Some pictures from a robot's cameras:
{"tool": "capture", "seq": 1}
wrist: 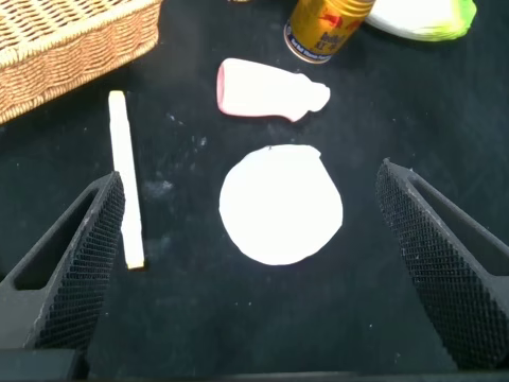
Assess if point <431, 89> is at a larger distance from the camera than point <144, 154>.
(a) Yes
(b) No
a
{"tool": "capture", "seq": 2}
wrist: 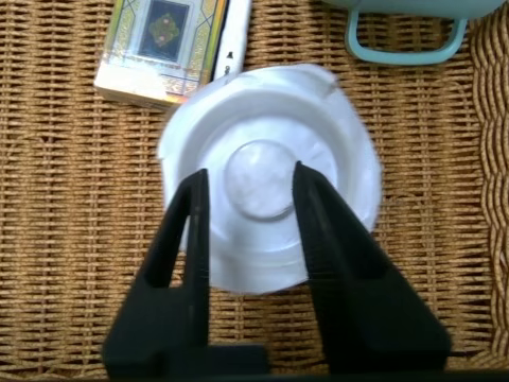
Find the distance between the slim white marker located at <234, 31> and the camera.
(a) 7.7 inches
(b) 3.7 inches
a
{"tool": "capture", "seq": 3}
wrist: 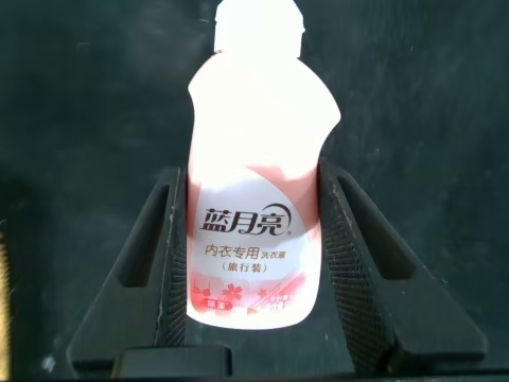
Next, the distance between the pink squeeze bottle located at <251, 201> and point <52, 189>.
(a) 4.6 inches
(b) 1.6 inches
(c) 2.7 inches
a
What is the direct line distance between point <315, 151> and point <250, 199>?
1.1 inches
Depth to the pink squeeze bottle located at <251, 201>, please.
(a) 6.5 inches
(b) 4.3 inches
b
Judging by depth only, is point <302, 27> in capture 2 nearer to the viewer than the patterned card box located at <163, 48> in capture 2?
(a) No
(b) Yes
a
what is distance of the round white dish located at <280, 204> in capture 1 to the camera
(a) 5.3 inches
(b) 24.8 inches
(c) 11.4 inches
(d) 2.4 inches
c
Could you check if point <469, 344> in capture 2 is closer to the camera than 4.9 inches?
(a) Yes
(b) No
b
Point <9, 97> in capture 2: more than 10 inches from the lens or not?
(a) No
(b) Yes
a
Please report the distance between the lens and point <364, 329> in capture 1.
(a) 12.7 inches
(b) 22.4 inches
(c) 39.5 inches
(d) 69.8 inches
a
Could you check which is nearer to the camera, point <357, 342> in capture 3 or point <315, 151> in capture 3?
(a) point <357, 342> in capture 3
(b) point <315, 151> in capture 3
a
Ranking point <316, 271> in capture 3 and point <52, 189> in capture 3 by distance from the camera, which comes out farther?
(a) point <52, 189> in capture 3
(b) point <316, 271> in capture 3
a
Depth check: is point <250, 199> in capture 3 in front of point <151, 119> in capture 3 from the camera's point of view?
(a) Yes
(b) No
a
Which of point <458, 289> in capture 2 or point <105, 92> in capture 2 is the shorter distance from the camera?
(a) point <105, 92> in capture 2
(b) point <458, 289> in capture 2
a
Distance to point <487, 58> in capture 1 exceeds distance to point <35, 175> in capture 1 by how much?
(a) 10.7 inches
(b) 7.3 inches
a
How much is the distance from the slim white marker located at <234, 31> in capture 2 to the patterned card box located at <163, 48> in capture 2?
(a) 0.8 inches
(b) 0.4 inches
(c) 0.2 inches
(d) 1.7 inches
d
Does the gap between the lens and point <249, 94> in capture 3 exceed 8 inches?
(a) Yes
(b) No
b
